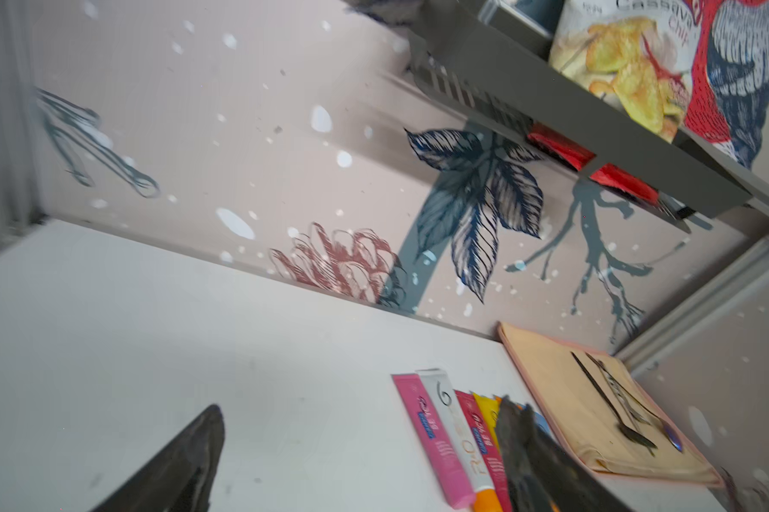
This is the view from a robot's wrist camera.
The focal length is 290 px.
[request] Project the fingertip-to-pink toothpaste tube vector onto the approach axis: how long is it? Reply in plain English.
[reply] 126 mm in the pointing direction.
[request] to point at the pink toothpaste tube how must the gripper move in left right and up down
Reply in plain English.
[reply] Move 105 mm to the right and 268 mm down.
